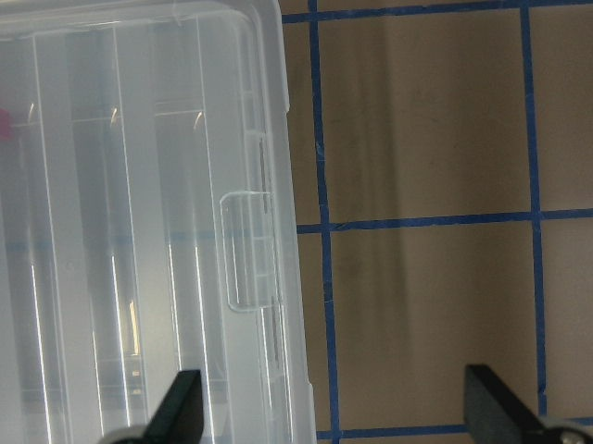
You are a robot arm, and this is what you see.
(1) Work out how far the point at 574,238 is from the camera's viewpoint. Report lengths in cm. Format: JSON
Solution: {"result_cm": 47.8}
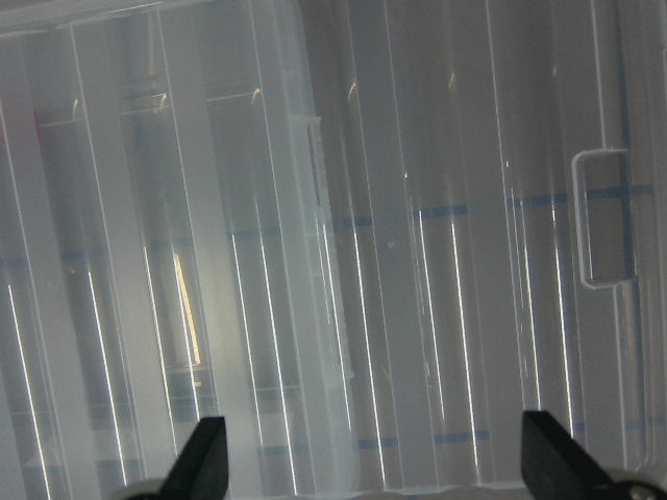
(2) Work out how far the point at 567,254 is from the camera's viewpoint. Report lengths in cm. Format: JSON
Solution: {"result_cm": 48.2}
